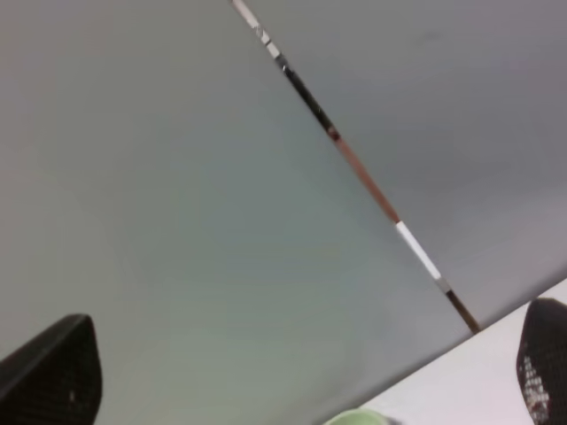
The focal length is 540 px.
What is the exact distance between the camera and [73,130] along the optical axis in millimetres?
301

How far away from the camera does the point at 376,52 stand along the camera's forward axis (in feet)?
1.006

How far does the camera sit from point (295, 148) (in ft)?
1.062

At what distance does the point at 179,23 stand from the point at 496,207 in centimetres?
23.4

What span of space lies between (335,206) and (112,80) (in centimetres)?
15.2

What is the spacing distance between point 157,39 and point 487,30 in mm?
185

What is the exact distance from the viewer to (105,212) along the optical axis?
0.325 m

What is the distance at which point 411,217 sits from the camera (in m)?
0.358

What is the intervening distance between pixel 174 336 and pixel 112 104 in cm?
16.4

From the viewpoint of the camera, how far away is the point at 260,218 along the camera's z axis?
0.341 m

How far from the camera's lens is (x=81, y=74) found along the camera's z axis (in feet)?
0.946

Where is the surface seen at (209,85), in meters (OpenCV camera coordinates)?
(-0.041, -0.069, 0.300)

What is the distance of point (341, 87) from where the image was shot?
312 millimetres

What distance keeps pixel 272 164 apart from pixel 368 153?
0.198ft

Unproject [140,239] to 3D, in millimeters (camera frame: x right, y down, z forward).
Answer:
(-88, 19, 335)

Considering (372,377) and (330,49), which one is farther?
(372,377)

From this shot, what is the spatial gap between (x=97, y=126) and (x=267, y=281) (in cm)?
14.7

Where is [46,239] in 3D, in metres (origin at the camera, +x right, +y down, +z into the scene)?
(-0.142, 0.019, 0.327)

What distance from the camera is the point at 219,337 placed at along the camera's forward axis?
1.244ft
